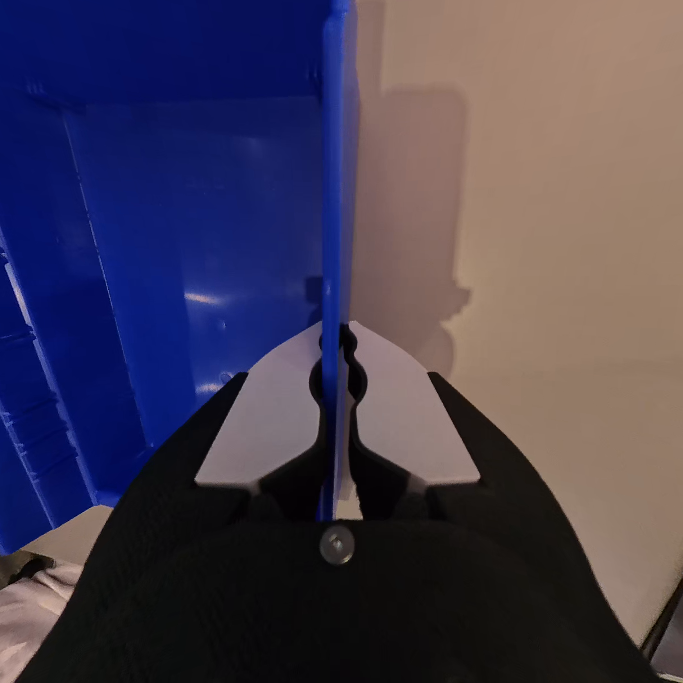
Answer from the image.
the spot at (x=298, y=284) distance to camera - 0.185 m
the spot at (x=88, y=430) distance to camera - 0.224 m
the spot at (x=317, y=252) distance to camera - 0.175 m
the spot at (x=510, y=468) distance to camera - 0.067 m
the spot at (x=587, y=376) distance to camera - 0.171 m
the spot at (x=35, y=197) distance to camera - 0.177 m
